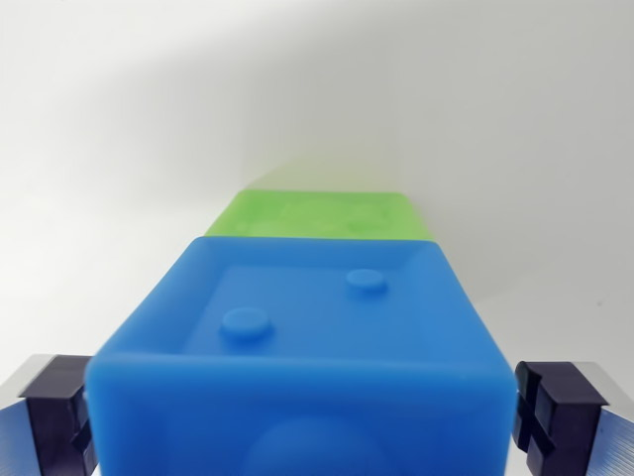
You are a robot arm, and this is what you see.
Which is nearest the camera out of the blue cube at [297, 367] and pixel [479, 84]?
the blue cube at [297, 367]
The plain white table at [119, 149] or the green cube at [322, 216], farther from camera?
The farther one is the plain white table.
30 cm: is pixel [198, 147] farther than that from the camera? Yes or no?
No.
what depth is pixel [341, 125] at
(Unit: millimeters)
156 mm from the camera.
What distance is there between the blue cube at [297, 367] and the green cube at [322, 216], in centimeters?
The distance is about 7.5 cm.
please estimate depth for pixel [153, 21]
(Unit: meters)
I'd estimate 0.148 m.
